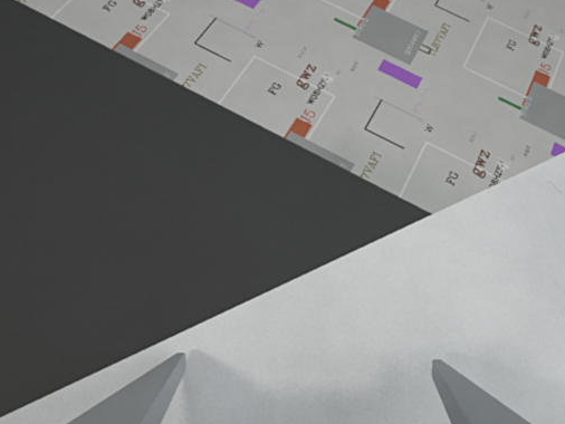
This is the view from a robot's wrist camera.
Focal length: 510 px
Question: How much larger is the depth of point 495,133 than that of point 151,296? I need it in inches. Round it. Use a full sentence.
Answer: The difference in camera distance, point 495,133 minus point 151,296, is 32 inches.

Question: Which one's further back, point 133,262 or point 328,57? Use a full sentence.
Answer: Of point 133,262 and point 328,57, the one sitting further away is point 328,57.

Question: How far from the camera would you say point 438,314 is? I need it in inches. Round it. Use a full sentence.
Answer: Point 438,314 lies at roughly 7 inches from the camera.

Question: point 380,8 or point 181,297 nearer to camera
Use a full sentence.
Answer: Point 380,8 and point 181,297 differ in depth, and the closer of them is point 181,297.

Question: Next, the distance between point 151,296 and point 328,57. I need it in inches. Round it. Use a full sentence.
Answer: From point 151,296 to point 328,57 it is 37 inches.

Question: Point 438,314 and point 495,133: distance? I need it in inches. Round it. Use a full sentence.
Answer: The actual distance between point 438,314 and point 495,133 is close to 36 inches.

